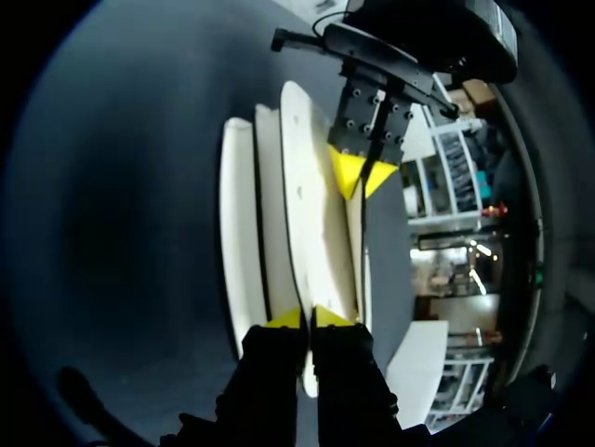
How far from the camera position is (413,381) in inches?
12.92

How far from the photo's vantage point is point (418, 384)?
1.040 ft

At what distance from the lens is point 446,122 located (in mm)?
1912

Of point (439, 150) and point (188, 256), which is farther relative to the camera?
point (439, 150)

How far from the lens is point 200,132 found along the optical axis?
119mm

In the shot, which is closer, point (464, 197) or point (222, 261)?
point (222, 261)

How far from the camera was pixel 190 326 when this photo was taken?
0.10 m

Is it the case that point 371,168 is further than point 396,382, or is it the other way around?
point 396,382

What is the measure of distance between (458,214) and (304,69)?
7.642 feet

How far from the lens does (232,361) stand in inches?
4.68

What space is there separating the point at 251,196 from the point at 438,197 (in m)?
2.76

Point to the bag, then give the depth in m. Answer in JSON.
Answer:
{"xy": [302, 214], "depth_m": 0.113}

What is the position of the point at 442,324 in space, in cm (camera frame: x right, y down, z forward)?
(48.0, 32.8, 52.6)

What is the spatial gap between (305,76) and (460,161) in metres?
2.58

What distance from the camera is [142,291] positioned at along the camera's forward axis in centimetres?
8.2

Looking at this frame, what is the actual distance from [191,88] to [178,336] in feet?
0.60

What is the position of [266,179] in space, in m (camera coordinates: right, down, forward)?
(-0.030, -0.039, 0.141)

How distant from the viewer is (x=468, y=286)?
271.5 cm
